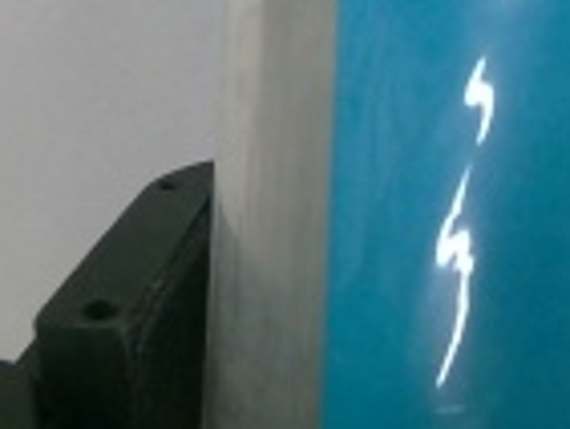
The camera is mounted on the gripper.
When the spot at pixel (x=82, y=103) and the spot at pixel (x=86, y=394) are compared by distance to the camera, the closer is the spot at pixel (x=86, y=394).
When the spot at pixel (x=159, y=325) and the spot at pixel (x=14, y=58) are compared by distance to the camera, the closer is the spot at pixel (x=159, y=325).
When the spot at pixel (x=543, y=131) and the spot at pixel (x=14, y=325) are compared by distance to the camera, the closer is the spot at pixel (x=543, y=131).
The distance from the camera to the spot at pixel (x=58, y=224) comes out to 6.0 in.
